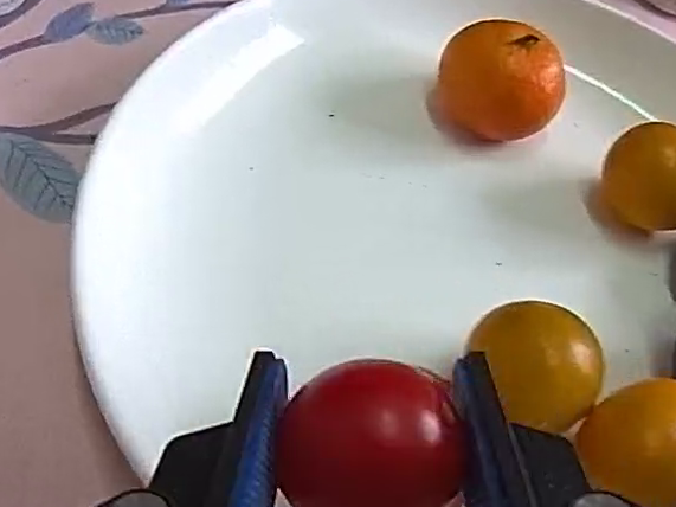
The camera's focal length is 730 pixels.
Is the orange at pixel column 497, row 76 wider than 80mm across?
nope
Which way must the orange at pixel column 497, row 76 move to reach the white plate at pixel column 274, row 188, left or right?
left
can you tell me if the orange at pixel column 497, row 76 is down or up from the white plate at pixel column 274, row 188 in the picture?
up
